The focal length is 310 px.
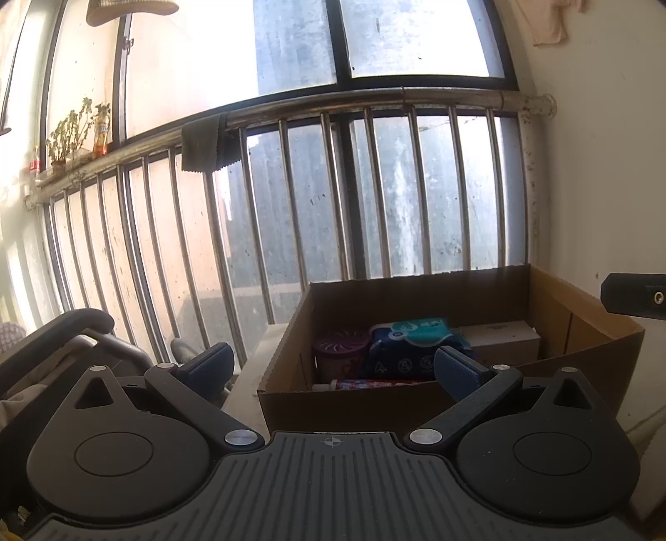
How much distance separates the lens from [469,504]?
0.039 meters

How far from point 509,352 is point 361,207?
986mm

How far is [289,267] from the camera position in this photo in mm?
1446

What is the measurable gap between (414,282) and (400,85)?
1050mm

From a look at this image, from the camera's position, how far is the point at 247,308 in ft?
4.977

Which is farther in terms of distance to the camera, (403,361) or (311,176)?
(311,176)

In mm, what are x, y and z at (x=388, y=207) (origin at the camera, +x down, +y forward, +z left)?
(-321, 1304, -279)

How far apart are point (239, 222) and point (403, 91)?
3.105 ft

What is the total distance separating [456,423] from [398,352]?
0.445 metres

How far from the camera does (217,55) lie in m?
1.196

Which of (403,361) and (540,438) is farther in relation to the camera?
(403,361)

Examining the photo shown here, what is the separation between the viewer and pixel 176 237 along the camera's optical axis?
1.542m

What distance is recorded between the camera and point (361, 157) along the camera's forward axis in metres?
1.244

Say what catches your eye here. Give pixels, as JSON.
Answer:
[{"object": "window bars", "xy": [291, 196]}, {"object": "cardboard box", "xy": [345, 402]}]

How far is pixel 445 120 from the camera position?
3.646 ft

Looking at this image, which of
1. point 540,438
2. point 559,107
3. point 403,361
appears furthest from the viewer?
point 559,107

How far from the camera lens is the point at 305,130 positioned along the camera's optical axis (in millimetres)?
1221

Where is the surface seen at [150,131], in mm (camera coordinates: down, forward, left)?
(-812, 1332, 954)
